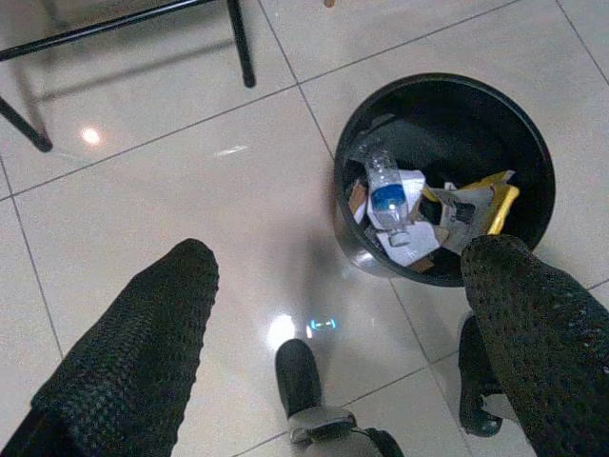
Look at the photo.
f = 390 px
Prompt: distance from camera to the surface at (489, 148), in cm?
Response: 52cm.

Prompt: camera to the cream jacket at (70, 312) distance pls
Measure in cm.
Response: I can't see the cream jacket here.

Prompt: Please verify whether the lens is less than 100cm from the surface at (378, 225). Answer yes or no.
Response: Yes.

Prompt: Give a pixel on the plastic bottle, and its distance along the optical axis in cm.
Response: (388, 198), 58cm

